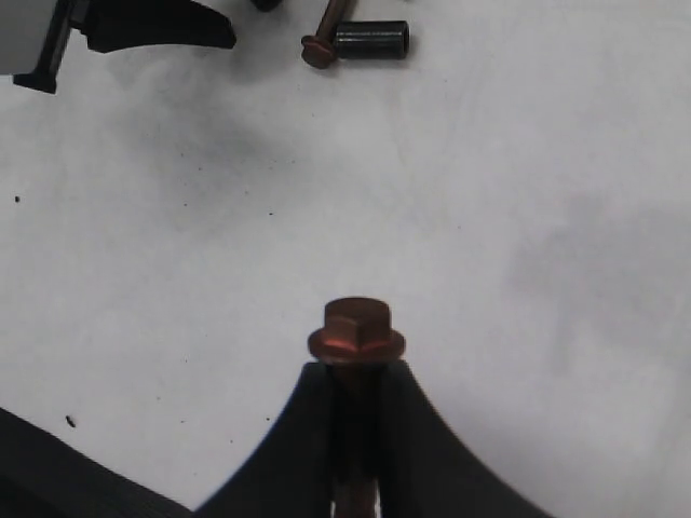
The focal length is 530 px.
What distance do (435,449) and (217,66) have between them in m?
0.271

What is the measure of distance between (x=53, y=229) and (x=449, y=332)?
24.0 cm

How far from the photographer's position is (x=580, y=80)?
0.249 meters

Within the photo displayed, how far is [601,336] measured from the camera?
0.240m

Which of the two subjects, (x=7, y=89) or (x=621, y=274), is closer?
(x=621, y=274)

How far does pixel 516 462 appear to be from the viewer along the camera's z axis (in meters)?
0.246

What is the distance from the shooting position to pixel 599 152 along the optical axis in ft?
0.804

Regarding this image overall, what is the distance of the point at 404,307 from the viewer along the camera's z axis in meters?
0.264

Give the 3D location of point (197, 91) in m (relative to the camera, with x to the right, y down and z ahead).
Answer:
(-0.087, -0.083, 0.301)

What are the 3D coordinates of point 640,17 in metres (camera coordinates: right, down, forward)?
(0.133, -0.101, 0.244)

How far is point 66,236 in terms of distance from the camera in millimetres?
317

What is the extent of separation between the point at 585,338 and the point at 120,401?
24.8cm

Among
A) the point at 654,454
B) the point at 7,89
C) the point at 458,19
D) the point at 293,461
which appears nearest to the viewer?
the point at 293,461

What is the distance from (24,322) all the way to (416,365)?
23.6 cm

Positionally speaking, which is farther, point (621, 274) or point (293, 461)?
point (621, 274)

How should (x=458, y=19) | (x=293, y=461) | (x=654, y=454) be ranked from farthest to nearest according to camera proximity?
(x=458, y=19)
(x=654, y=454)
(x=293, y=461)

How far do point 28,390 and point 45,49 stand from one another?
21.6 cm

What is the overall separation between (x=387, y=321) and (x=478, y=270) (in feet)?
0.540

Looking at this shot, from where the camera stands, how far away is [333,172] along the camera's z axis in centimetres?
27.7

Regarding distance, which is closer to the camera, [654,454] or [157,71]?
[654,454]

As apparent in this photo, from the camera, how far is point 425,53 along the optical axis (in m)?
0.269

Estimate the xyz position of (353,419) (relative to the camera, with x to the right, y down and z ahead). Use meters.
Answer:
(0.001, 0.035, 0.101)

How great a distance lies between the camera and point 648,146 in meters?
0.240
